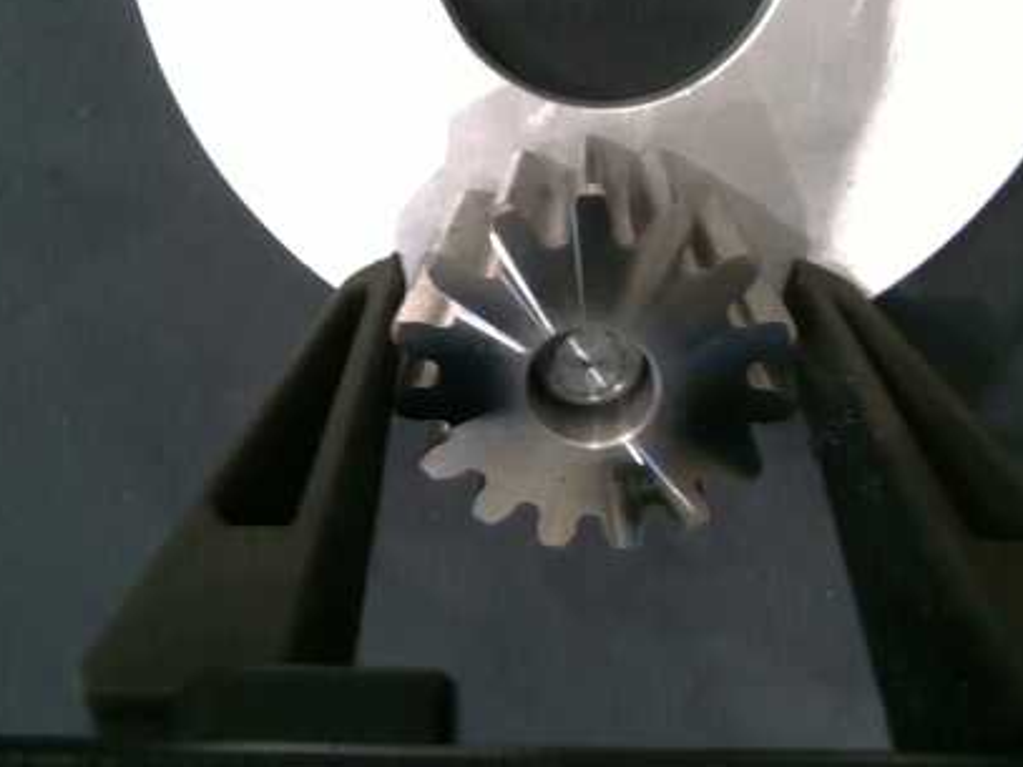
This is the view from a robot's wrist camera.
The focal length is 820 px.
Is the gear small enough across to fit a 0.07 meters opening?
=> Yes.
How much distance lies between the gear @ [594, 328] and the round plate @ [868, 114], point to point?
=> Approx. 0.056 meters.
